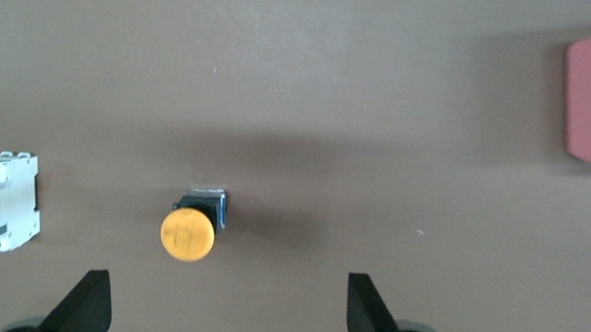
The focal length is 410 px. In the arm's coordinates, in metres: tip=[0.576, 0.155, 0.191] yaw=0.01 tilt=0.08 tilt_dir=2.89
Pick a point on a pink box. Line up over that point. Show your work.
Pink box: pixel (575, 126)
Where the gripper would land: (263, 182)
Error right in the image ≈ 0.253 m
Error up in the image ≈ 0.048 m
Image right, in the arm's axes = (cos(yaw), sin(yaw)) = (cos(0.01), sin(0.01)) = (1.000, 0.010)
Image up, in the arm's axes = (-sin(yaw), cos(yaw)) = (-0.010, 1.000)
Move = error right × image right + error up × image up = 0.253 × (1.000, 0.010) + 0.048 × (-0.010, 1.000) = (0.253, 0.051) m
Goal = tip + move = (0.576, 0.155) + (0.253, 0.051) = (0.829, 0.206) m
Distance to move = √(0.253² + 0.051²) = 0.258 m
Already lined up (within 0.02 m)? 0.258 ≥ 0.02, so no
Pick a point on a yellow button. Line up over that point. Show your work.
Yellow button: pixel (188, 234)
Where the gripper would land: (263, 182)
Error right in the image ≈ -0.049 m
Error up in the image ≈ -0.023 m
Image right, in the arm's axes = (cos(yaw), sin(yaw)) = (cos(0.01), sin(0.01)) = (1.000, 0.010)
Image up, in the arm's axes = (-sin(yaw), cos(yaw)) = (-0.010, 1.000)
Move = error right × image right + error up × image up = -0.049 × (1.000, 0.010) + (-0.023) × (-0.010, 1.000) = (-0.049, -0.023) m
Goal = tip + move = (0.576, 0.155) + (-0.049, -0.023) = (0.527, 0.132) m
Distance to move = √((-0.049)² + (-0.023)²) = 0.054 m
Already lined up (within 0.02 m)? 0.054 ≥ 0.02, so no
